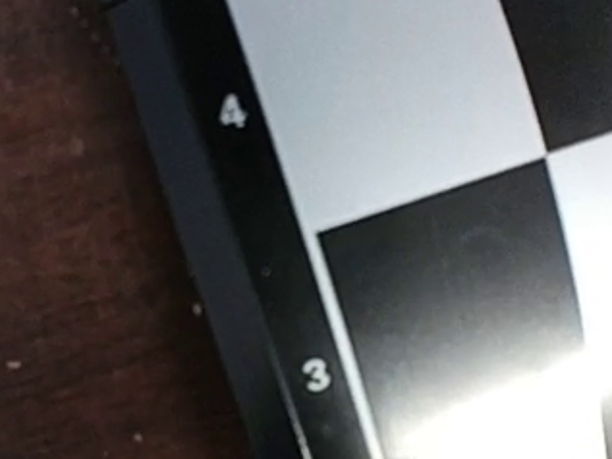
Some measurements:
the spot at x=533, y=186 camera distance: 8.1cm
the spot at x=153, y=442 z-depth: 8.6cm
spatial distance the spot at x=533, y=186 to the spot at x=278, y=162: 3.3cm
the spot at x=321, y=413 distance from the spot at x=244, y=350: 1.3cm
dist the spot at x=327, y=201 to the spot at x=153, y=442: 4.2cm
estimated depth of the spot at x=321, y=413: 7.9cm
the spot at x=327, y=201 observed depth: 7.6cm
